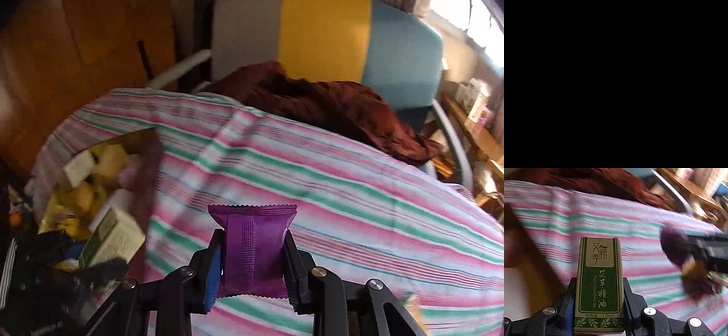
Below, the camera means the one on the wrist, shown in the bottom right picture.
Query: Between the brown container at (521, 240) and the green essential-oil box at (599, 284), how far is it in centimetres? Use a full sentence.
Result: A straight line from the green essential-oil box at (599, 284) to the brown container at (521, 240) would be 19.7 cm long.
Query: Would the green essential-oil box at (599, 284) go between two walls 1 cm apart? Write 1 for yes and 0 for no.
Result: 0
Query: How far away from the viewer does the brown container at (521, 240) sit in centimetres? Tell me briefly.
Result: The depth of the brown container at (521, 240) is 24.0 cm.
